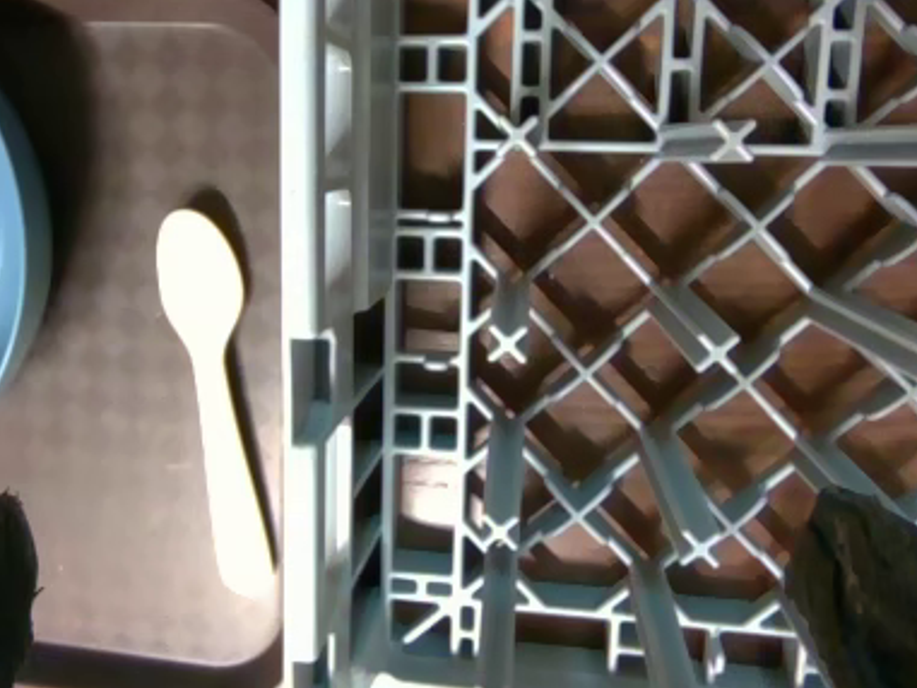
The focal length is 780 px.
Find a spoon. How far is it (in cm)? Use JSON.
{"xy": [198, 263], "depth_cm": 30.0}
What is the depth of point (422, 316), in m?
0.298
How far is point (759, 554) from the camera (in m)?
0.275
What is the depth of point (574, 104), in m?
0.272
